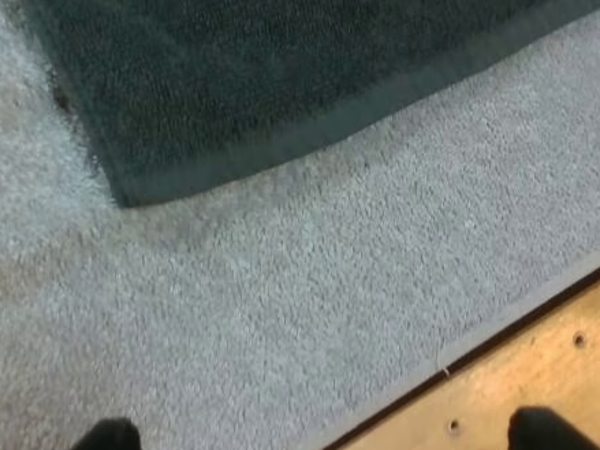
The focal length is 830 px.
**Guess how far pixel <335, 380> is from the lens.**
I'd say 30.0 centimetres.

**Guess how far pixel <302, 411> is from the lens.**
I'd say 29.4 centimetres.

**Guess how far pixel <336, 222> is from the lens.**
I'd say 30.7 centimetres.

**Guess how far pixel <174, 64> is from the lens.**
I'd say 28.4 centimetres.

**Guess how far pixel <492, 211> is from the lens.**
I'd say 33.4 centimetres.

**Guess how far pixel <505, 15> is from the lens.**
I'd say 34.3 centimetres.

